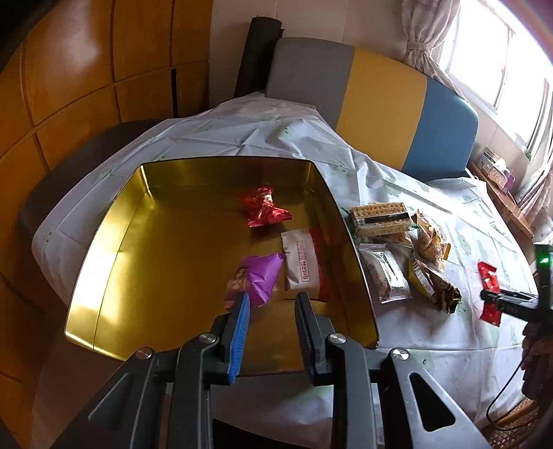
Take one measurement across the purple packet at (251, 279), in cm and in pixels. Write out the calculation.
Physical size ≈ 3.7 cm
Edges: (235, 273), (273, 287)
Size in pixels = √((273 - 235)² + (287 - 273)²) = 40 px
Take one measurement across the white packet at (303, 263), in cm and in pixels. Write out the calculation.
Physical size ≈ 3.3 cm
Edges: (286, 265), (317, 262)
Size in pixels = √((317 - 286)² + (265 - 262)²) = 31 px
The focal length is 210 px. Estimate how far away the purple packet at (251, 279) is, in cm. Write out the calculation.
Distance = focal length × physical size / size in pixels = 210 × 3.7 / 40 = 19.4 cm
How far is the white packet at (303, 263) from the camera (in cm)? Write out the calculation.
Distance = focal length × physical size / size in pixels = 210 × 3.3 / 31 = 22.4 cm
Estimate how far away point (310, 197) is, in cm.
31.5
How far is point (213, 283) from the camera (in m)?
0.216
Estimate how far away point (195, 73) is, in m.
0.919
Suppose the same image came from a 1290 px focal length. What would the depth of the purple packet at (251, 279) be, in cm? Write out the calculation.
Distance = focal length × physical size / size in pixels = 1290 × 3.7 / 40 = 119.3 cm
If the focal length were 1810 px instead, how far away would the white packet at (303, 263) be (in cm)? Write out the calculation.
Distance = focal length × physical size / size in pixels = 1810 × 3.3 / 31 = 192.7 cm
